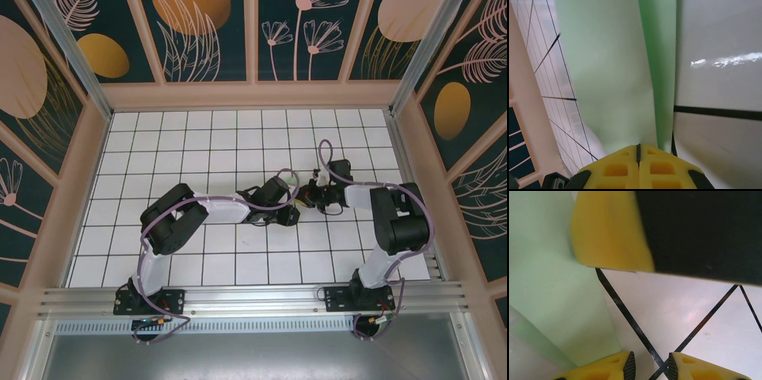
<question>Which vertical way does the arm shift, in its camera's picture, to aim straight at the paper seen at (548, 278)?</question>
<answer>It's up.</answer>
<question>I'm aiming for the paper seen at (548, 278): left or right from here?</question>
<answer>Left, as far as I can tell.</answer>
<question>Give me the depth of the paper seen at (548, 278). Use centimeters. Round it.</question>
<answer>Somewhere near 8 cm.</answer>
